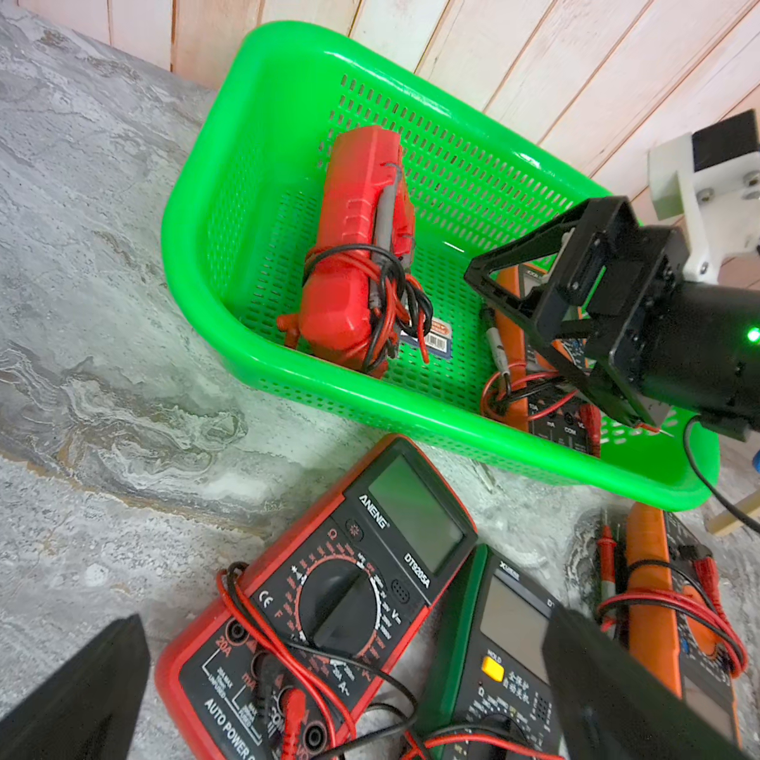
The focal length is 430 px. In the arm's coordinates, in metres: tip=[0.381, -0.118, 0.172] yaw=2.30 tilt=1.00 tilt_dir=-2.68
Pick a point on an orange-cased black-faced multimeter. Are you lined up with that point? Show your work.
Orange-cased black-faced multimeter: at (346, 587)
Going straight down, the gripper lands at: (248, 627)
Gap right in the picture ≈ 0.051 m
Gap up in the picture ≈ 0.016 m
Picture right, in the arm's axes = (cos(yaw), sin(yaw)) = (cos(2.30), sin(2.30)) = (-0.666, 0.746)
Picture up, in the arm's axes = (-sin(yaw), cos(yaw)) = (-0.746, -0.666)
Move = gap right × picture right + gap up × picture up = 0.051 × (-0.666, 0.746) + 0.016 × (-0.746, -0.666) = (-0.046, 0.027) m
Goal = tip + move = (0.381, -0.118) + (-0.046, 0.027) = (0.335, -0.091) m
Distance to move = √((-0.046)² + 0.027²) = 0.053 m
Lined up (within 0.02 m)? 0.053 ≥ 0.02, so no
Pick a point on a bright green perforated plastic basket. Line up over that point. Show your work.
Bright green perforated plastic basket: at (308, 85)
Going straight down, the gripper lands at: (248, 627)
Gap right in the picture ≈ 0.002 m
Gap up in the picture ≈ 0.331 m
Picture right, in the arm's axes = (cos(yaw), sin(yaw)) = (cos(2.30), sin(2.30)) = (-0.666, 0.746)
Picture up, in the arm's axes = (-sin(yaw), cos(yaw)) = (-0.746, -0.666)
Move = gap right × picture right + gap up × picture up = 0.002 × (-0.666, 0.746) + 0.331 × (-0.746, -0.666) = (-0.248, -0.219) m
Goal = tip + move = (0.381, -0.118) + (-0.248, -0.219) = (0.133, -0.337) m
Distance to move = √((-0.248)² + (-0.219)²) = 0.331 m
Already lined up (within 0.02 m)? 0.331 ≥ 0.02, so no
